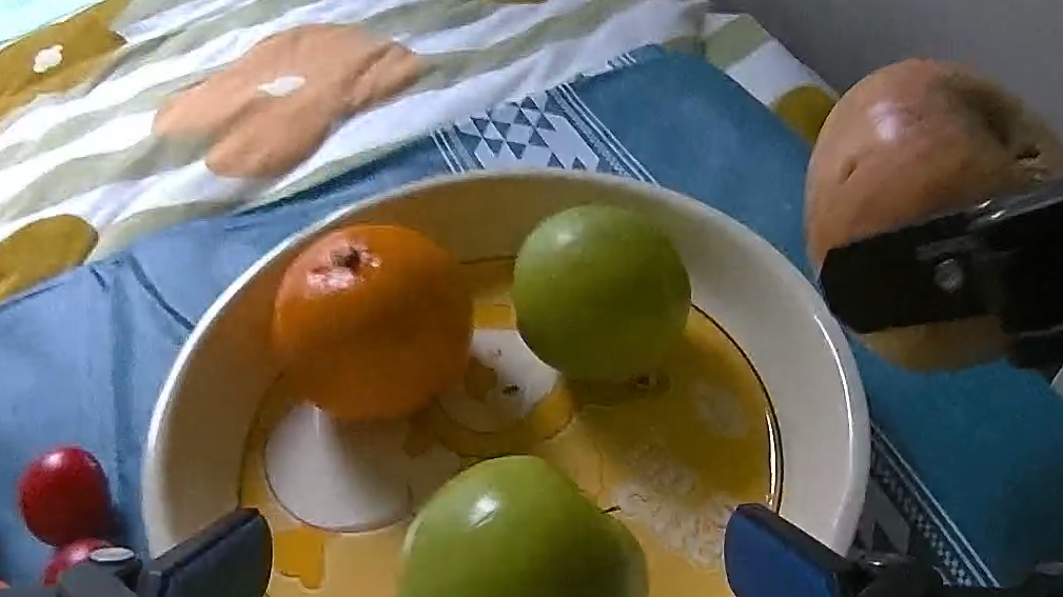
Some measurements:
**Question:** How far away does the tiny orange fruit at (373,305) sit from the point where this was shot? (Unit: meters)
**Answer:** Looks like 0.214 m.

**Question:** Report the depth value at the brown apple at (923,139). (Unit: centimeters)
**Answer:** Approximately 13.3 cm.

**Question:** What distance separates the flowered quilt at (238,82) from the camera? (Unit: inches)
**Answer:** Roughly 31.4 in from the viewpoint.

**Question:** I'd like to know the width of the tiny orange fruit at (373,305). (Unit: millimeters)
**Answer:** I'd put it at 58 mm.

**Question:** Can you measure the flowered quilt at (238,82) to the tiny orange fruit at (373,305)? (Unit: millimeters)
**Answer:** roughly 692 mm

